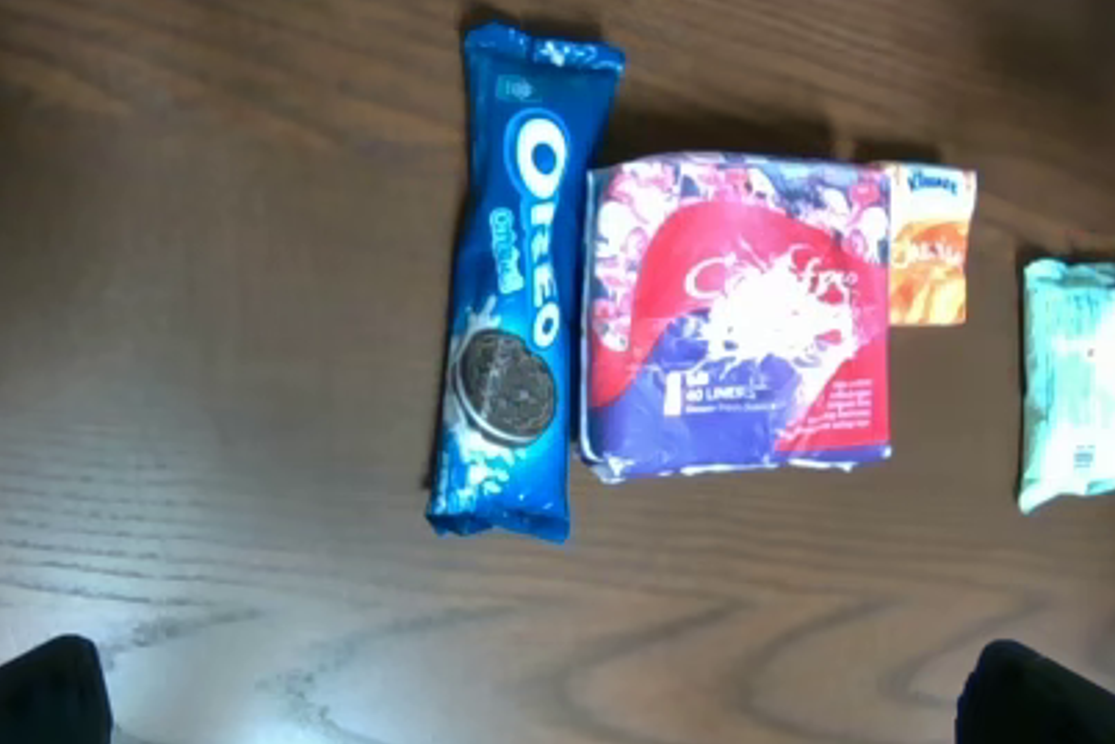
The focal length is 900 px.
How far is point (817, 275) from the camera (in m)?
0.345
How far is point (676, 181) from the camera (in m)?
0.332
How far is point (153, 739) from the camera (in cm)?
34.2
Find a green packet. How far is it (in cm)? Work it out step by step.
Pixel: (1088, 316)
Edges: (1089, 492), (1095, 263)
Apparent size = sqrt((1095 - 1089)**2 + (492 - 263)**2) = 229 px
Real size ~ 12.0 cm
Distance from the camera = focal length * real size / apparent size = 900 * 12.0 / 229 = 47.2 cm
